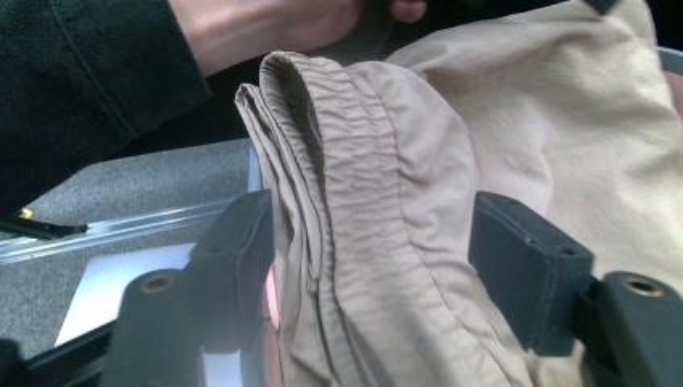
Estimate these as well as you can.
Q1. Give the depth of point (113, 176) relative to the camera. Answer in centimeters. Digits only.
A1. 128

Q2. distance from camera to point (182, 237) (centimeters)? Digits only.
A2. 107

Q3. From this vantage point, how far off is point (157, 242) (centimeters)? Digits only.
A3. 106

